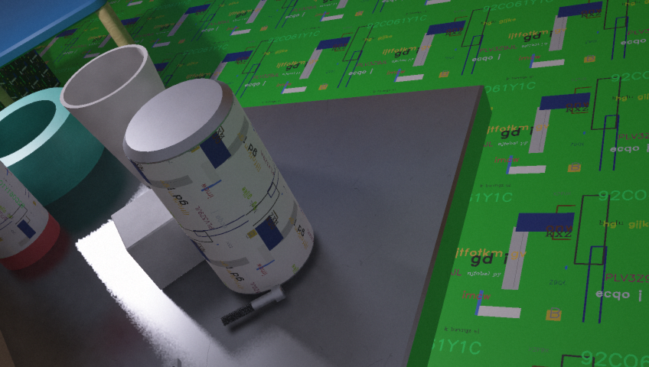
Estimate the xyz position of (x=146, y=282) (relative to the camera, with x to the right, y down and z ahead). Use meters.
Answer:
(-0.121, 0.067, 0.483)

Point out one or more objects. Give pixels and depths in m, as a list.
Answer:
- block [155,239]: 0.450 m

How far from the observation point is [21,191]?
536 millimetres

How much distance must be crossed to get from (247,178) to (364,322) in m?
0.101

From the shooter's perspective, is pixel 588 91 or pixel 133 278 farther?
pixel 588 91

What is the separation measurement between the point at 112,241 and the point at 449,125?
26.1 cm

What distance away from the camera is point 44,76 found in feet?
7.976

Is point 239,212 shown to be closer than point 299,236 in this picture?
Yes

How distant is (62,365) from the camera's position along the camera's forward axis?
457 mm

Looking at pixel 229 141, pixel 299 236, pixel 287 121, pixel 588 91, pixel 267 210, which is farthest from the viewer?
pixel 588 91

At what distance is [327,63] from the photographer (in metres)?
1.929

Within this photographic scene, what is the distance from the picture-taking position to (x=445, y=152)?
46.2 cm

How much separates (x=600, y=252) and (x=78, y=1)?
1235 millimetres

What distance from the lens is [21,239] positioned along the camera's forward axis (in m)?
0.536

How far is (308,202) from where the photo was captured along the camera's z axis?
0.478 metres

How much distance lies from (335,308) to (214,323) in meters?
0.079

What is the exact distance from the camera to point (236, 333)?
419mm

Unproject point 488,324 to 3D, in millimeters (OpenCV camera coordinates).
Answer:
(269, 232, 1168)
